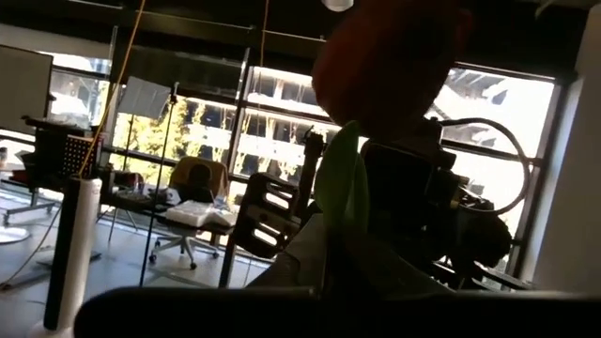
[request] what is distance of the point at 226,67 to the camera
Use cm.
[reply] The z-distance from the camera to the point at 226,67 is 326 centimeters.
[request] What is the depth value of the point at 569,220 (cm)?
[reply] The point at 569,220 is at a depth of 272 centimeters.
[request] Is distance camera to the point at 129,37 smaller than 500 centimeters? (Y/N)
[reply] Y.
[request] the depth at the point at 148,158 (cm)?
[reply] Seen from the camera, the point at 148,158 lies at a depth of 340 centimeters.
[request] In the actual world, the point at 148,158 is how far from the point at 569,220 (cm)?
[reply] The point at 148,158 and the point at 569,220 are 424 centimeters apart.
[request] How far off is the point at 226,67 from the point at 508,79 (cm)?
[reply] The real-world distance between the point at 508,79 and the point at 226,67 is approximately 286 centimeters.
[request] What's the distance to the point at 508,79 from the camera position (cm)?
[reply] In camera coordinates, the point at 508,79 has a depth of 296 centimeters.
